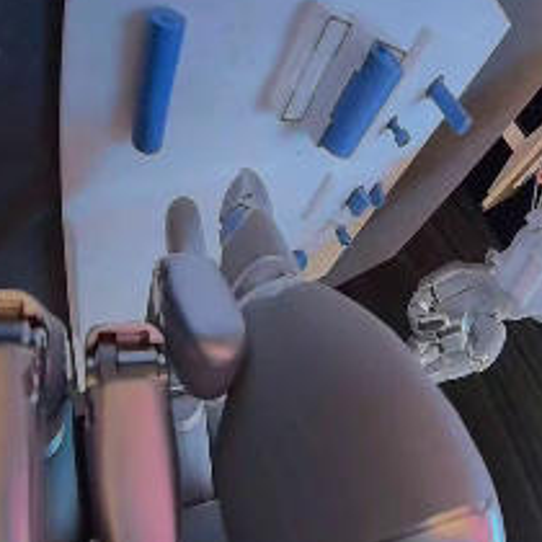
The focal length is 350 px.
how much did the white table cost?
i can't tell the table's price from a photo.

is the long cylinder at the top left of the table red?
no, it's blue

What distance separates the slim bar located at (156,78) from the camera?
Maybe 12.1 cm.

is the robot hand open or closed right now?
it looks open

